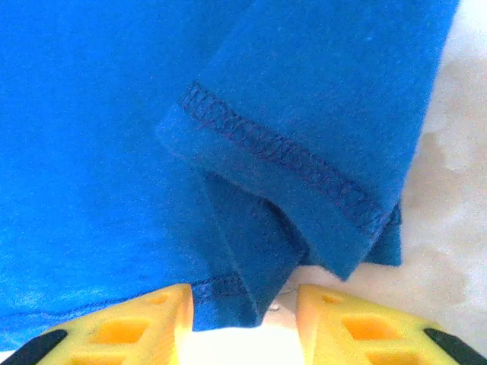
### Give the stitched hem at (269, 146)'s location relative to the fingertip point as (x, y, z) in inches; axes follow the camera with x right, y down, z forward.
(0.2, -1.8, -0.7)

